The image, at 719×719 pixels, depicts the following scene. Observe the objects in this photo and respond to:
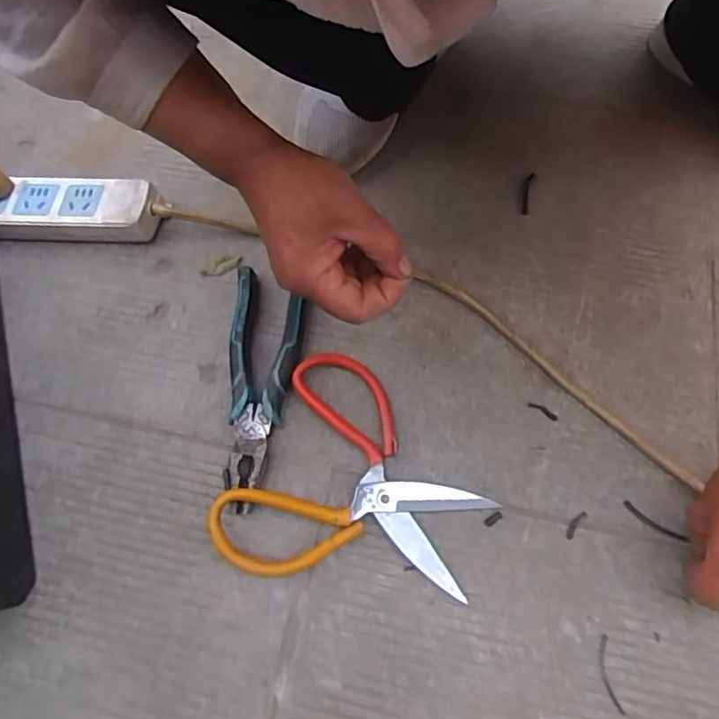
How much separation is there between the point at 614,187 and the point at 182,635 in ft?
1.684

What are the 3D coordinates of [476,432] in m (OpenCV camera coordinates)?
(0.095, 0.052, 0.459)

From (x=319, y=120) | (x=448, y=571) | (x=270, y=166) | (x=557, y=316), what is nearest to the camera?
(x=270, y=166)

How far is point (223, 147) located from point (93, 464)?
11.20 inches

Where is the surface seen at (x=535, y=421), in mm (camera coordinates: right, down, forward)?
(142, 44, 455)

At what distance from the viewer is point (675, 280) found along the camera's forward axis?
480 mm

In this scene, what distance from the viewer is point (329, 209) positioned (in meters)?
0.323

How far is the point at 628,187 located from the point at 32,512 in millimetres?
576

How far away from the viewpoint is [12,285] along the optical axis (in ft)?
1.766

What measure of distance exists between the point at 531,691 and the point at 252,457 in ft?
0.807

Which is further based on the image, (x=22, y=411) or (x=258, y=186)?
(x=22, y=411)

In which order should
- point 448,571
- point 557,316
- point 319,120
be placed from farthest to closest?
point 319,120
point 557,316
point 448,571

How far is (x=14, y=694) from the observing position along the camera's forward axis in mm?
447

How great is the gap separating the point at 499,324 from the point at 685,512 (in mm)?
193

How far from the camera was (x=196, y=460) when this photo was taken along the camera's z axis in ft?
1.555

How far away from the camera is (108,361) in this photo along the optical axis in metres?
0.505

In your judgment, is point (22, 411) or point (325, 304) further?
point (22, 411)

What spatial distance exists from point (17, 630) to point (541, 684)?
36.1cm

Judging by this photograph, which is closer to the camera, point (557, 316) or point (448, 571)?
point (448, 571)

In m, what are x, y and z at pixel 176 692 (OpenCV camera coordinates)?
(-0.117, 0.212, 0.432)

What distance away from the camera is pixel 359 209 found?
0.329 metres

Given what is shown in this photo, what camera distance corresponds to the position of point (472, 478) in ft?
1.466

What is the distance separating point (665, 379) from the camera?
0.457 meters
